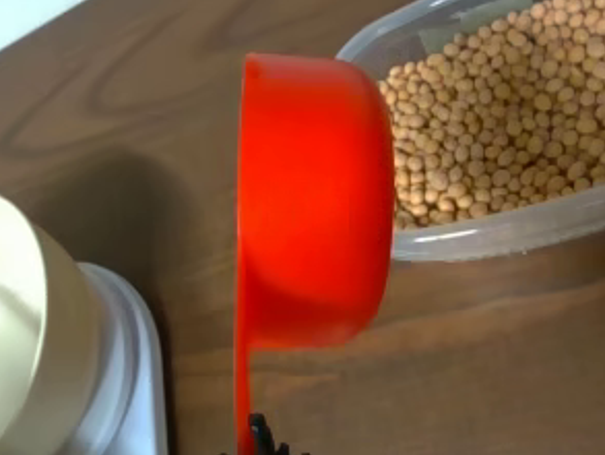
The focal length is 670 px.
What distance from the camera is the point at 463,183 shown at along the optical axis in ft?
0.953

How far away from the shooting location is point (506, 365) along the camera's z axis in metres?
0.307

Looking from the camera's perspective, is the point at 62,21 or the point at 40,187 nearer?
the point at 40,187

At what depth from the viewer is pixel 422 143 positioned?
0.305m

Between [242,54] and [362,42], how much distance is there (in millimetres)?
149

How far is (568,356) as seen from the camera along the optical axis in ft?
0.979

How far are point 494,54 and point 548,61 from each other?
0.023 m

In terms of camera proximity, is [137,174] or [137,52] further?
[137,52]

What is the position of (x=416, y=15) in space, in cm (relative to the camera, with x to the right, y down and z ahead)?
(4.9, -9.3, 31.0)

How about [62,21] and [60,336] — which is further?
[62,21]

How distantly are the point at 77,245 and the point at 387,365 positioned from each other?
23.6 centimetres

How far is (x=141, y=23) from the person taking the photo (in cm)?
50.1

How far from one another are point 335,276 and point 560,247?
0.244 metres

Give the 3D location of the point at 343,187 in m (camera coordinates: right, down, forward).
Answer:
(0.006, -0.006, 0.101)

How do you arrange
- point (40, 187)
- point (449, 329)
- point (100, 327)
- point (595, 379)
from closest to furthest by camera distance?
point (595, 379) < point (449, 329) < point (100, 327) < point (40, 187)

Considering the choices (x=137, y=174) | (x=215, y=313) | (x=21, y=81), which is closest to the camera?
(x=215, y=313)

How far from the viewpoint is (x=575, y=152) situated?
0.277 meters

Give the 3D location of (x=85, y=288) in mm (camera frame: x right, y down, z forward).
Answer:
(-116, 32, 349)

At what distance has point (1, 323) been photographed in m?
0.394

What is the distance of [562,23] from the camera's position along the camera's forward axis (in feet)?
0.974

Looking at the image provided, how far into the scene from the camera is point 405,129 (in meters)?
0.312

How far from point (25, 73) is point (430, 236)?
41.5 cm

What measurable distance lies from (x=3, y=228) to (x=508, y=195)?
261 mm
